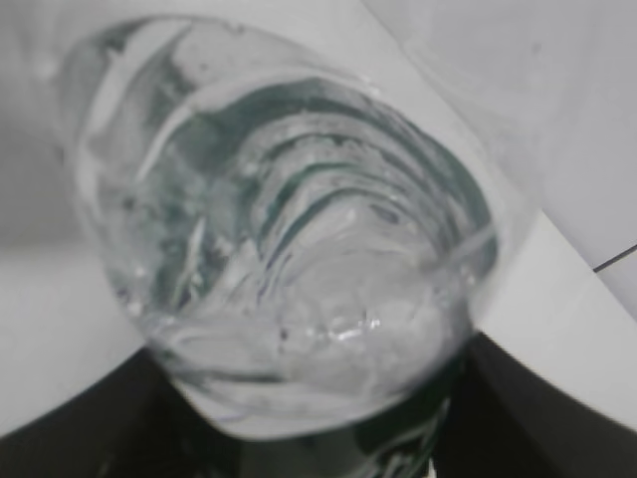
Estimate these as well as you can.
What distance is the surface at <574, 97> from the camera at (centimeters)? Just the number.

38.6

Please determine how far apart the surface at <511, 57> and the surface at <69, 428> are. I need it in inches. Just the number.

16.6

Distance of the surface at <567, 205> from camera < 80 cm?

Yes

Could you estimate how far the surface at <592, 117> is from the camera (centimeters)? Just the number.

38.2

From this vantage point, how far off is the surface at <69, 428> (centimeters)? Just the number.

6.7

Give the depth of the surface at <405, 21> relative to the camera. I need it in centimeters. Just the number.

45.4

